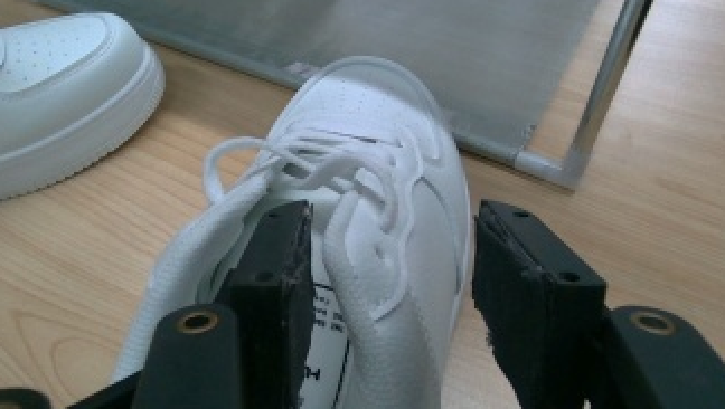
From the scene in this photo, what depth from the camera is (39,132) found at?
0.26m

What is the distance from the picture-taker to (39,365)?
0.694 feet

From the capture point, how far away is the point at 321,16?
38.6cm

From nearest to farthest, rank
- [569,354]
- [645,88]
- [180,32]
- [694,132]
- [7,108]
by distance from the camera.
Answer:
1. [569,354]
2. [7,108]
3. [694,132]
4. [645,88]
5. [180,32]

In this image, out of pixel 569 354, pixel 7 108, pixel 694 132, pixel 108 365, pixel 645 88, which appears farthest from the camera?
pixel 645 88

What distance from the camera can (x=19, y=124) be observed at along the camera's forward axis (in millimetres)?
253

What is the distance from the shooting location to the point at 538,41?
1.171ft

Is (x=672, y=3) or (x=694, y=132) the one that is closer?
(x=694, y=132)

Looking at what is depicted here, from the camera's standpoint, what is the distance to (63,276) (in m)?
0.24

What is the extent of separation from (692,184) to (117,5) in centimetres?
44.3

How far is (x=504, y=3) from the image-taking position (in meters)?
0.39

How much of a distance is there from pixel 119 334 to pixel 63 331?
1.08 inches

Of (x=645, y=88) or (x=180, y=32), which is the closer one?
(x=645, y=88)

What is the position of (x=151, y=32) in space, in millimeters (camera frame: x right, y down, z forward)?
(-163, -133, 373)

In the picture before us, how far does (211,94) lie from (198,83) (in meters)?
0.02

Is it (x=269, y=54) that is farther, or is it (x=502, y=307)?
(x=269, y=54)

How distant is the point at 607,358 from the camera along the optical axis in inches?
2.66

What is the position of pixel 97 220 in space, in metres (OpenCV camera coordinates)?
(-0.146, 0.009, 0.264)

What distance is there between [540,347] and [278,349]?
39 mm

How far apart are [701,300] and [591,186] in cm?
7.6

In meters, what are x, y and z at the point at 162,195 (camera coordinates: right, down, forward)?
(-0.114, -0.005, 0.274)

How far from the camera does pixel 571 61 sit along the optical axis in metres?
0.34

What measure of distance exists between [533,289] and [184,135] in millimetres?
276
